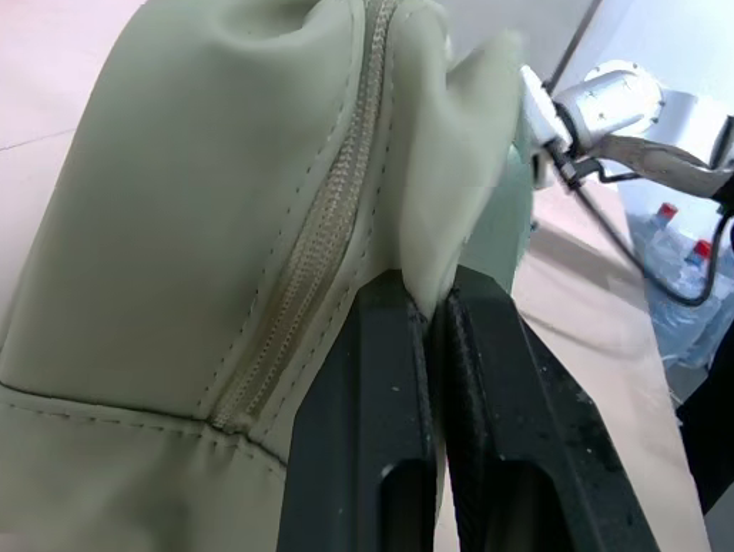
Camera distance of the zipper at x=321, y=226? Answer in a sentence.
It's 3.8 inches away.

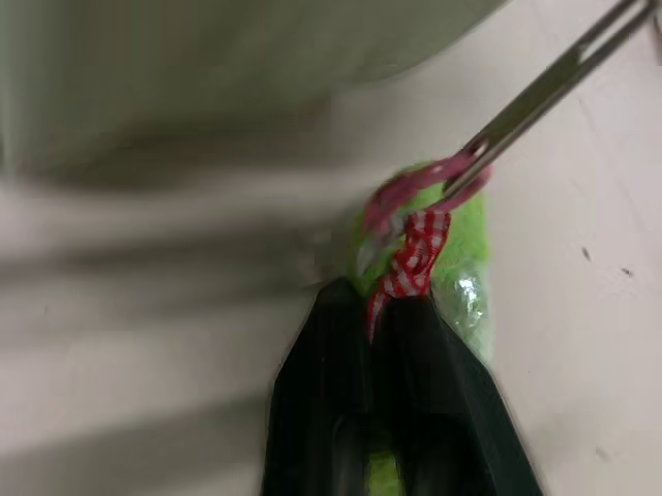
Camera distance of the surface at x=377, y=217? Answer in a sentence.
It's 3.5 inches away.

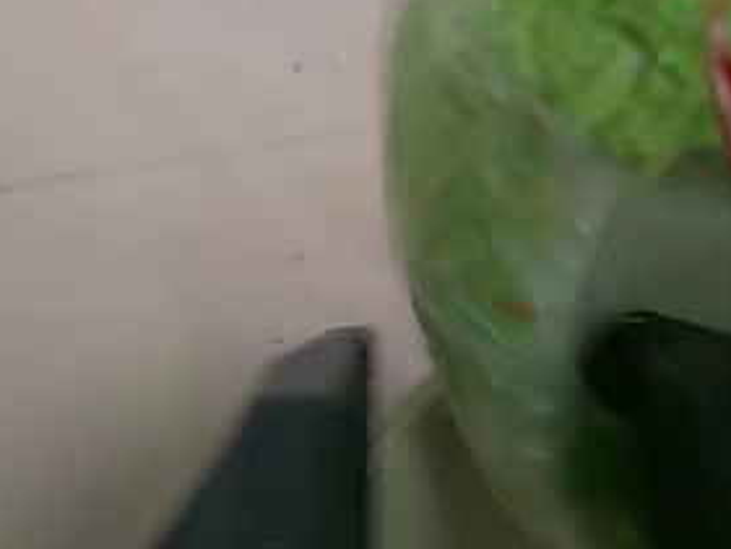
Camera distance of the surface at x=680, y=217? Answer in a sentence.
It's 3.7 inches away.

